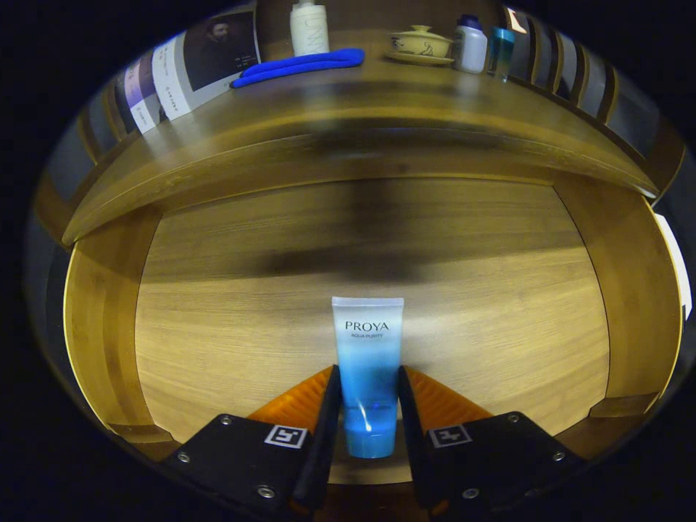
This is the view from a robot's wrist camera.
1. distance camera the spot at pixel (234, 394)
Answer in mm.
145 mm
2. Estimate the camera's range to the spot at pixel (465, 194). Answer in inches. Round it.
8 in
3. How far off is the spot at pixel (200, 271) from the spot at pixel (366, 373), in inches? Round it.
7 in
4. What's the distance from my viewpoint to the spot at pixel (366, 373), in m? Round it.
0.12 m
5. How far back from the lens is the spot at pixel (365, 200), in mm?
209 mm
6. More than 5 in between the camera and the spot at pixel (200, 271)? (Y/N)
Y
